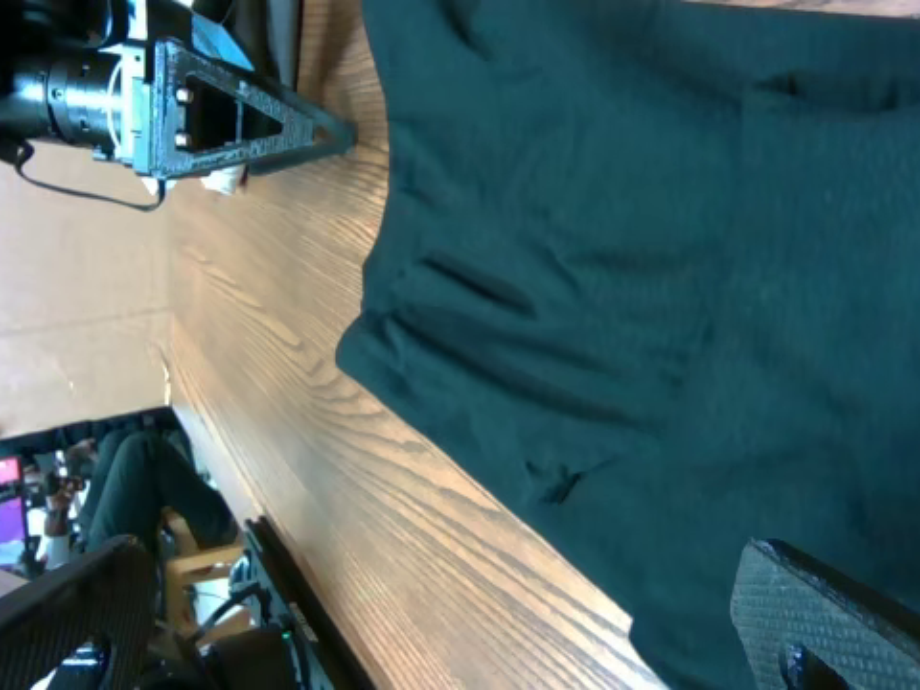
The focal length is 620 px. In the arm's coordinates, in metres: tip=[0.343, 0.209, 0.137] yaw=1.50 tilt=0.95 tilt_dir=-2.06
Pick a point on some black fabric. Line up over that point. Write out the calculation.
Black fabric: pixel (708, 324)
Spot straight below the gripper: (809, 442)
Error right in the image ~ -0.035 m
Error up in the image ~ 0.031 m
Image right, in the arm's axes = (cos(yaw), sin(yaw)) = (cos(1.50), sin(1.50)) = (0.071, 0.997)
Image up, in the arm's axes = (-sin(yaw), cos(yaw)) = (-0.997, 0.071)
Move = error right * image right + error up * image up = -0.035 * (0.071, 0.997) + 0.031 * (-0.997, 0.071) = (-0.033, -0.033) m
New position = tip + move = (0.343, 0.209) + (-0.033, -0.033) = (0.310, 0.176) m
Distance to move = sqrt((-0.033)**2 + (-0.033)**2) = 0.047 m
Lined up to begin with (within 0.02 m)? 0.047 >= 0.02, so no
